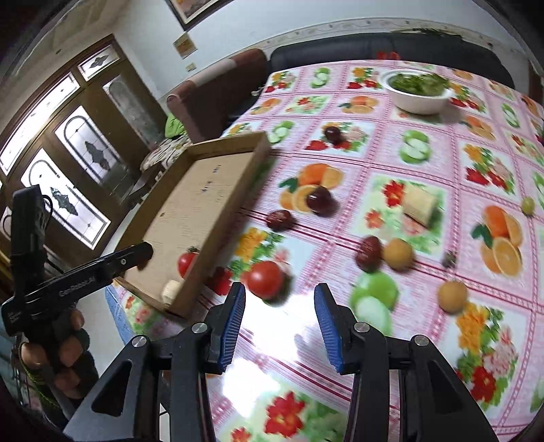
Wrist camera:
From the viewpoint of this photo, the table at (442, 163) is 199 mm away.
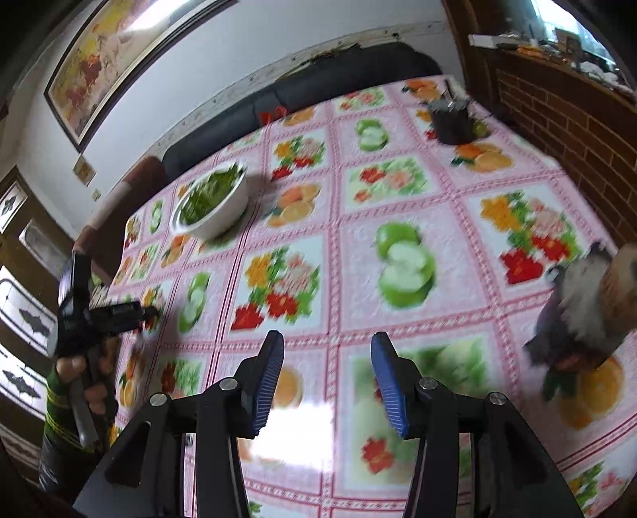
From the viewpoint of this photo, the dark pot at (452, 119) is 229 mm away.
